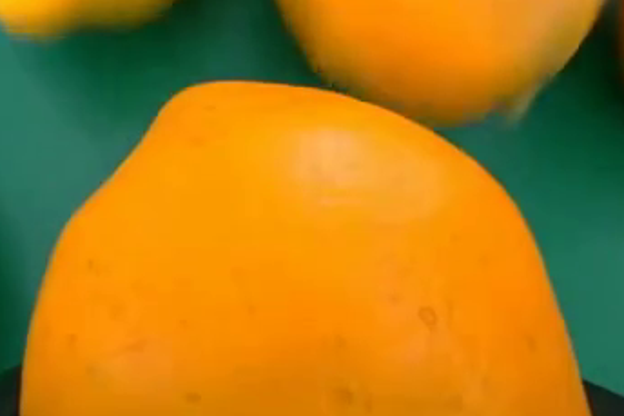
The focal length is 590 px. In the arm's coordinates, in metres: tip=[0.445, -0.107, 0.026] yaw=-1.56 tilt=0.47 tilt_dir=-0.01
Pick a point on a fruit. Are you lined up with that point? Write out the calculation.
Fruit: at (305, 411)
Going straight down, the gripper lands at: (289, 363)
Offset right in the picture ≈ -0.004 m
Offset up in the picture ≈ -0.002 m
Picture right, in the arm's axes = (cos(yaw), sin(yaw)) = (cos(-1.56), sin(-1.56)) = (0.011, -1.000)
Picture up, in the arm's axes = (-sin(yaw), cos(yaw)) = (1.000, 0.011)
Move = offset right × picture right + offset up × picture up = -0.004 × (0.011, -1.000) + (-0.002) × (1.000, 0.011) = (-0.002, 0.004) m
Target = tip + move = (0.445, -0.107) + (-0.002, 0.004) = (0.443, -0.103) m
Length of the move = √((-0.002)² + 0.004²) = 0.004 m
Lined up (within 0.02 m)? 0.004 < 0.02, so yes
